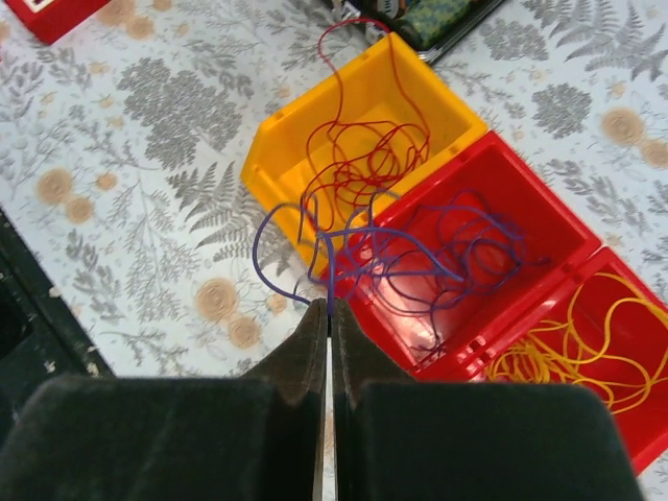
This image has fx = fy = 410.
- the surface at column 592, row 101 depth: 406 millimeters
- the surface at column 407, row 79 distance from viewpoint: 355 millimeters
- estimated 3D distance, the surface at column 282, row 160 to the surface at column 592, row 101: 315 millimeters
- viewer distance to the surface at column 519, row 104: 410 millimeters
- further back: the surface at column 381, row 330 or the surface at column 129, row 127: the surface at column 129, row 127
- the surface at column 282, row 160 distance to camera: 380 millimeters
